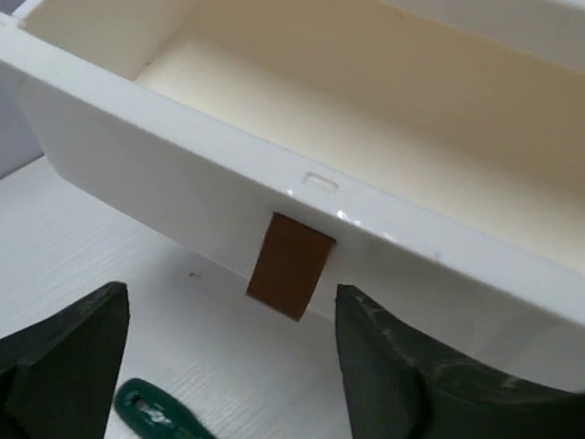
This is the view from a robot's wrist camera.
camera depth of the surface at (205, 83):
0.230 m
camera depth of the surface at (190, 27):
0.237 m
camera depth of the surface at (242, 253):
0.181 m
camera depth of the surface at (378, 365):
0.098 m
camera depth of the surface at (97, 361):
0.114 m
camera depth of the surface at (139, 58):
0.220 m
